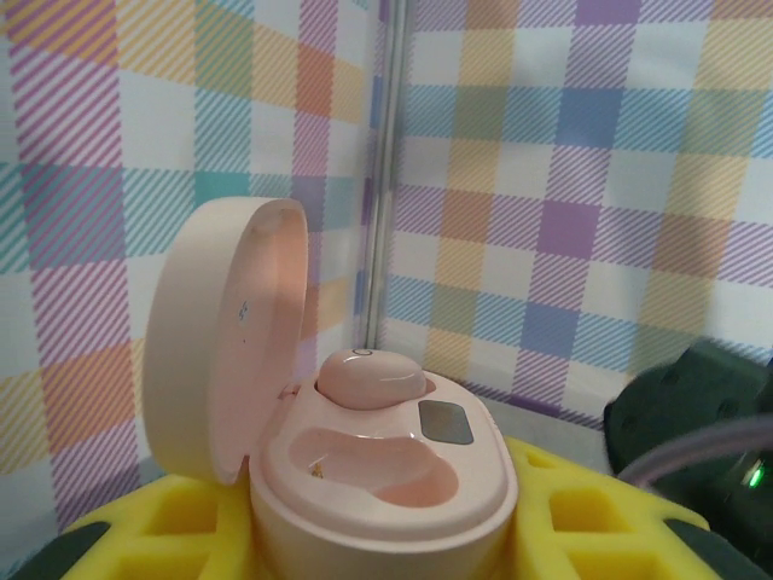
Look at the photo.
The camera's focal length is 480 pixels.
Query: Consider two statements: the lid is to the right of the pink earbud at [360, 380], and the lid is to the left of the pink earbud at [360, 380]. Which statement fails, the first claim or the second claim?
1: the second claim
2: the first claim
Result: 2: the first claim
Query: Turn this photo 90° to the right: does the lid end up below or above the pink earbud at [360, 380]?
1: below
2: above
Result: 2: above
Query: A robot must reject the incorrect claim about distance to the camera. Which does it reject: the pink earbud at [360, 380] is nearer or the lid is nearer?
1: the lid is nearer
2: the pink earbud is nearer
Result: 2: the pink earbud is nearer
